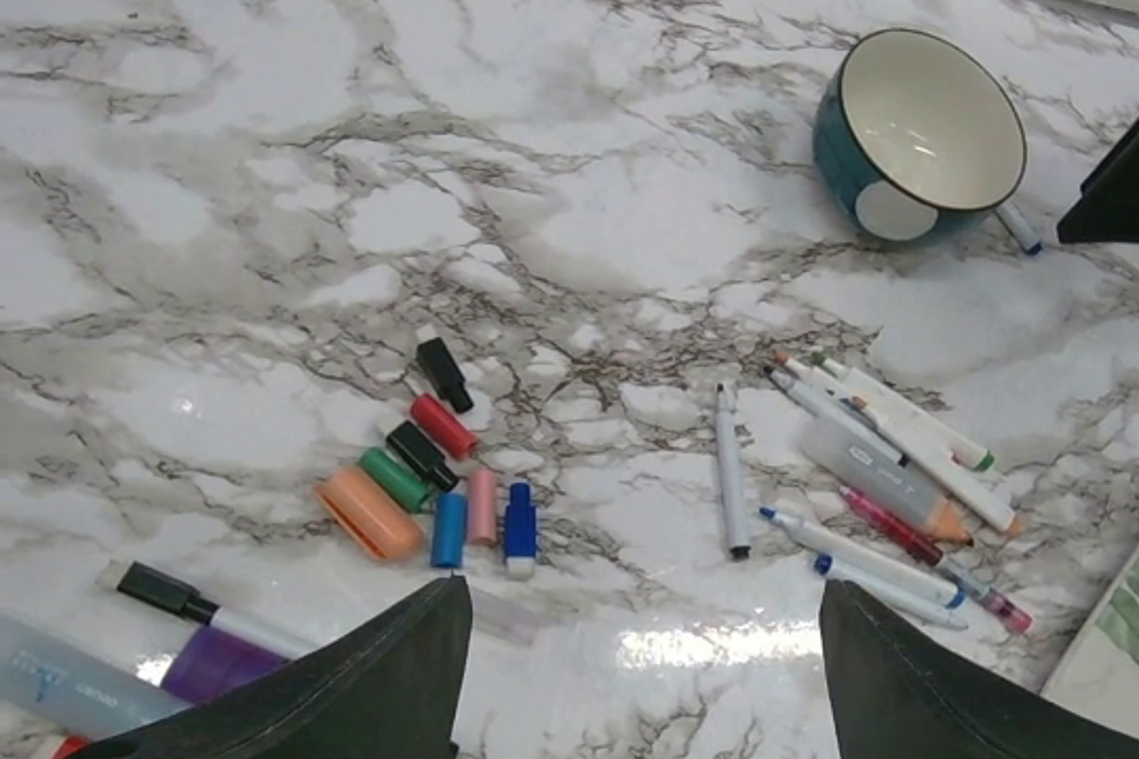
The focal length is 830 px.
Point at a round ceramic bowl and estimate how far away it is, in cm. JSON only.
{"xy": [920, 140], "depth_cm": 48.6}
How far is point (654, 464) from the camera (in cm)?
38.7
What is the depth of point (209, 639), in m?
0.30
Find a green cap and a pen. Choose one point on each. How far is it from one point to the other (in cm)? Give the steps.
Green cap: pixel (395, 481), depth ≈ 33.7 cm
Pen: pixel (912, 540), depth ≈ 41.0 cm
Gap across the image ≈ 23.3 cm
Depth gap = 41.0 − 33.7 = 7.3 cm
Distance = √(gap across the image² + depth gap²) = √(23.3² + 7.3²) = 24.4 cm
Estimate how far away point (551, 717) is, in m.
0.34
